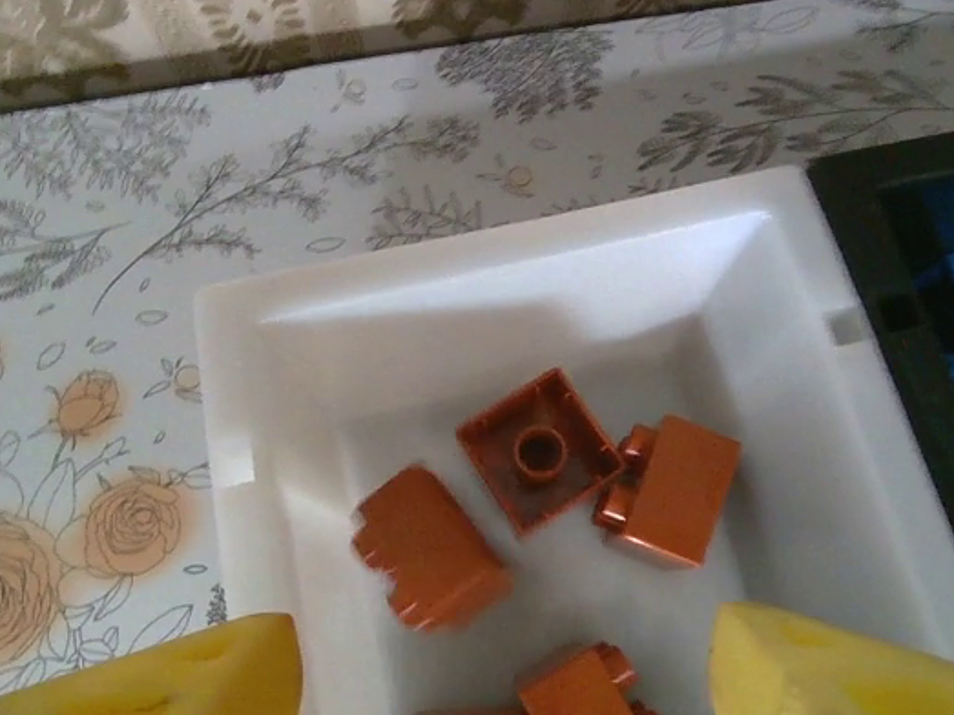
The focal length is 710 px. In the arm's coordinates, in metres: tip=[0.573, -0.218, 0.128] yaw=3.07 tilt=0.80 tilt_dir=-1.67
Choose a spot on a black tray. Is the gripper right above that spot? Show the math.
Black tray: at (923, 420)
Spot straight below the gripper: (494, 642)
Offset right in the picture ≈ 0.075 m
Offset up in the picture ≈ 0.035 m
Picture right, in the arm's axes = (cos(yaw), sin(yaw)) = (cos(3.07), sin(3.07)) = (-0.997, 0.072)
Picture up, in the arm's axes = (-sin(yaw), cos(yaw)) = (-0.072, -0.997)
Move = offset right × picture right + offset up × picture up = 0.075 × (-0.997, 0.072) + 0.035 × (-0.072, -0.997) = (-0.077, -0.029) m
Target = tip + move = (0.573, -0.218) + (-0.077, -0.029) = (0.496, -0.247) m
Distance to move = √((-0.077)² + (-0.029)²) = 0.082 m
Lined up (within 0.02 m)? 0.082 ≥ 0.02, so no
